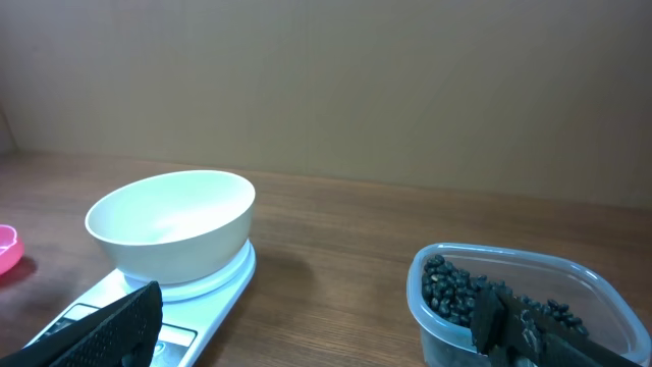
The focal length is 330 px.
Q: Is the bowl at column 168, row 224 close enough for the gripper's fingertips, given they can travel 20cm at most? Yes or no?
A: No
Q: To reach the white scale at column 198, row 300 in this image, which way should the bowl at column 168, row 224 go vertically?
A: down
Q: Please indicate whether the white scale at column 198, row 300 is to the right or left of the gripper jaws in the image.
A: left
